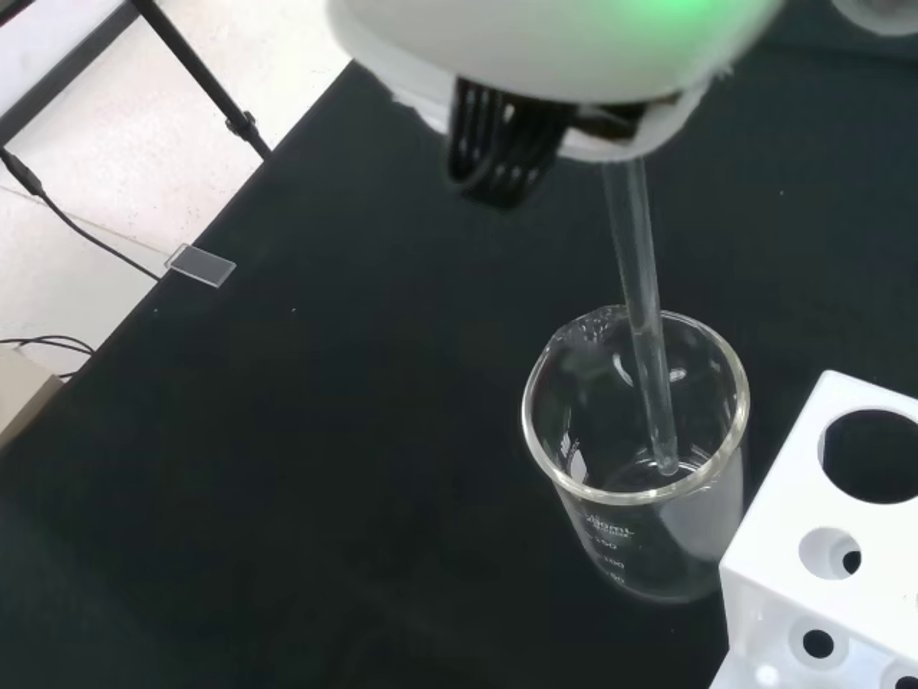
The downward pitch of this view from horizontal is 51°.
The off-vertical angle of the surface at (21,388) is 87°.
